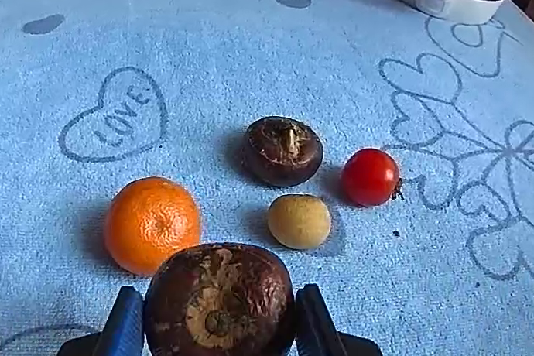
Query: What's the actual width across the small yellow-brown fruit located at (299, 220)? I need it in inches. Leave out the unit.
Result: 1.1
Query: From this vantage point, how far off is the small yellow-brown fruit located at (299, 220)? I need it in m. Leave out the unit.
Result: 0.199
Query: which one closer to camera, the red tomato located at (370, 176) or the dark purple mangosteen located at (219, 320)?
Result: dark purple mangosteen
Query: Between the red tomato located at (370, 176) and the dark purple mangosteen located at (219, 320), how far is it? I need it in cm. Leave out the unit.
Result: 13.7
